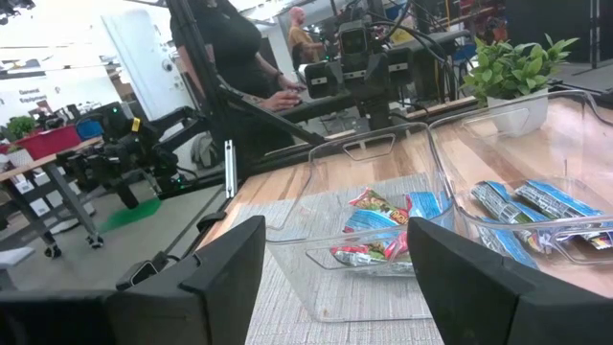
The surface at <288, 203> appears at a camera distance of 59.1 cm.
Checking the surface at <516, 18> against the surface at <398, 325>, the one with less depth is the surface at <398, 325>.
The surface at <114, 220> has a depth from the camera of 357.2 cm.
